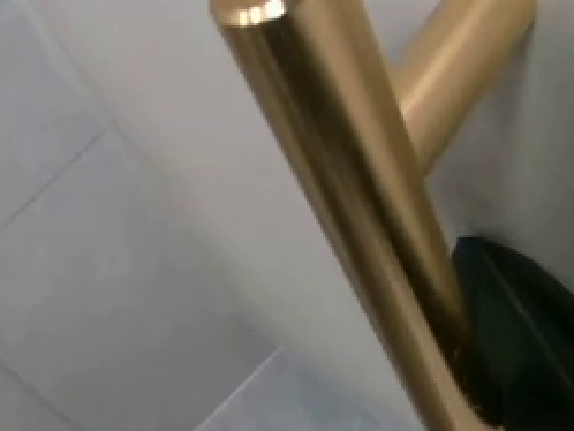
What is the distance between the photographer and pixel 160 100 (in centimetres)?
50.1

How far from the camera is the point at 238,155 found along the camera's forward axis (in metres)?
0.470

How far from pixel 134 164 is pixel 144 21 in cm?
25.7

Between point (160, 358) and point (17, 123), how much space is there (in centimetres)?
32.4

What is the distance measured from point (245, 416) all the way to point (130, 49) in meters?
0.536

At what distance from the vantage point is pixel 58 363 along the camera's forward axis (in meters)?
0.709

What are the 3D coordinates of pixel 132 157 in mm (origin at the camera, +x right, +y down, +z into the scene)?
(-136, -51, 661)

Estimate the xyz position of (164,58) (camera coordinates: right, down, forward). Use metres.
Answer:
(-0.072, -0.091, 0.443)

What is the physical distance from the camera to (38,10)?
0.546 meters

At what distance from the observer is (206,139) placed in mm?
495

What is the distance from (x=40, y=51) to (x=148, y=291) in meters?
0.273

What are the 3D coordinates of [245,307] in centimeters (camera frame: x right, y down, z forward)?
(-4.6, 9.9, 81.4)

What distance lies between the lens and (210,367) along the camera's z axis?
854 millimetres

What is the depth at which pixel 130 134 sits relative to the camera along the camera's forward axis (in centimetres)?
62.0

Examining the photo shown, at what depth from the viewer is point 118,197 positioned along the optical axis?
2.205 feet

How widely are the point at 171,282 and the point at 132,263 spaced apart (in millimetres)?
57

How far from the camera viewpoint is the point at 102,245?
2.238ft

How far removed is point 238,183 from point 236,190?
18 millimetres
